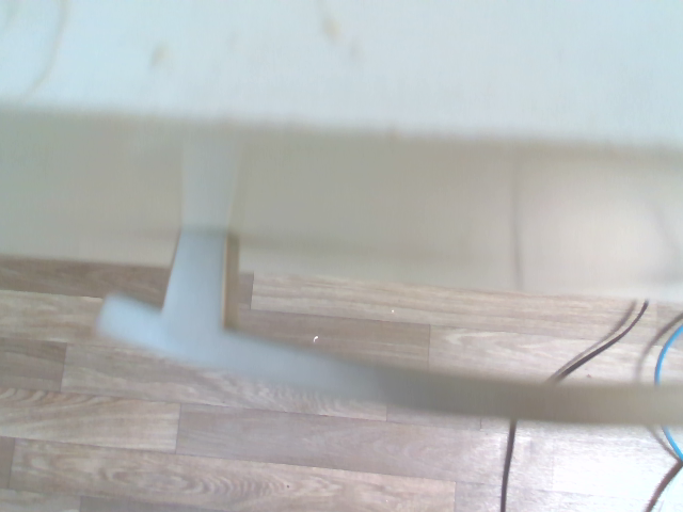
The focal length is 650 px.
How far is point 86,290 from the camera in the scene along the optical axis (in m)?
0.90

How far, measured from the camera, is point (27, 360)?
891 millimetres

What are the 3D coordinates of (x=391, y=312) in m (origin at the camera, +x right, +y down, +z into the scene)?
(0.066, 0.082, 0.875)

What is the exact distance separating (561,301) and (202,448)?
51.7 centimetres

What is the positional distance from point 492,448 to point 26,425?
2.042ft

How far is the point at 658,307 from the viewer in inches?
33.93

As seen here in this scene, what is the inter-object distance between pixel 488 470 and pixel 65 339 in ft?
1.94

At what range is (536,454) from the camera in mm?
846

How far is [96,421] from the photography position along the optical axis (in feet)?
2.87

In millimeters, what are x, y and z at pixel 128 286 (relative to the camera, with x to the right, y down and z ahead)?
(-295, 48, 896)

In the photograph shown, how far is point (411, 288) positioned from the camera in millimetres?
876

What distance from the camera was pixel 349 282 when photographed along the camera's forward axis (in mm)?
882

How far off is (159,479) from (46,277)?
0.32 metres

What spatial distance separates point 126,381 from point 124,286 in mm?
129

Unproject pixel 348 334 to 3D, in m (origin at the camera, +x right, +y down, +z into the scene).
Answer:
(0.008, 0.112, 0.874)

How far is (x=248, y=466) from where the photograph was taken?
85.8 cm

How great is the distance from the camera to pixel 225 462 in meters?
0.86

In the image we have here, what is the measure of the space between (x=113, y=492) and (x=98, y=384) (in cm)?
14.2
